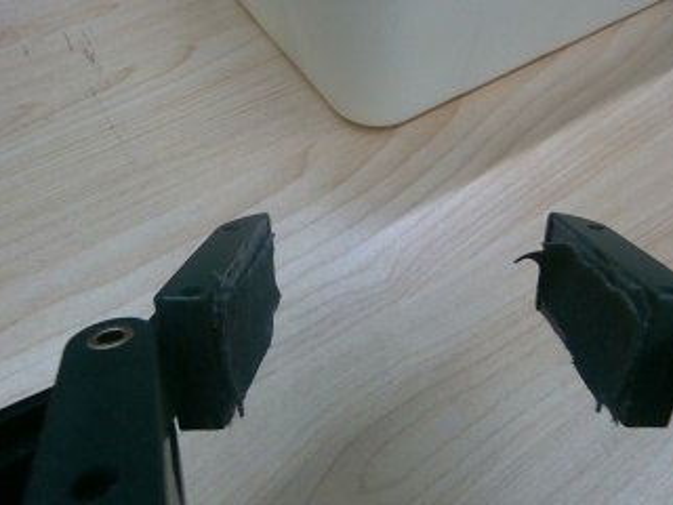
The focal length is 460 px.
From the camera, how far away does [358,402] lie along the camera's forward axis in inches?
6.02

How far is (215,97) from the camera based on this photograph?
23.0 cm

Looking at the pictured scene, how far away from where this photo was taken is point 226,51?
0.810 ft

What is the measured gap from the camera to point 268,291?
102 mm

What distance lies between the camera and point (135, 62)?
245mm

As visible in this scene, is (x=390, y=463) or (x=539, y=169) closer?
(x=390, y=463)

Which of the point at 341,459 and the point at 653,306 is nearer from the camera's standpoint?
the point at 653,306

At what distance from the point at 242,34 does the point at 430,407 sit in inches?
8.46

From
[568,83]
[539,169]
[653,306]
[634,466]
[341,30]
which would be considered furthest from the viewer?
[568,83]

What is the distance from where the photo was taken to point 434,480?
139 millimetres

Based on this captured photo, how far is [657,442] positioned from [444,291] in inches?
3.38

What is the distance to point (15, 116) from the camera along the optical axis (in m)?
0.228

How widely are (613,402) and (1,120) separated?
0.270 m

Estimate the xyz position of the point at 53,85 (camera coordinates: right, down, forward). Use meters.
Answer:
(-0.140, -0.083, 0.238)

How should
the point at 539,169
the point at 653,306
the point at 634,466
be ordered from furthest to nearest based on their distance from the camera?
the point at 539,169
the point at 634,466
the point at 653,306

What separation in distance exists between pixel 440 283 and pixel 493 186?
0.055 m

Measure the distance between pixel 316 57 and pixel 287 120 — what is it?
3.2 centimetres

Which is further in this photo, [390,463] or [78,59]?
[78,59]

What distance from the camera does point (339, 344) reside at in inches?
6.43

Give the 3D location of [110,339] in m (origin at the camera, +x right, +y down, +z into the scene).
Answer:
(-0.036, 0.014, 0.077)

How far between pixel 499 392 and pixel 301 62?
17.1 cm

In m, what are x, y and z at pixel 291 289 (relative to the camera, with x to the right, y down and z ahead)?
(-0.017, 0.014, 0.175)

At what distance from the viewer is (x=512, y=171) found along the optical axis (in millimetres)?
199
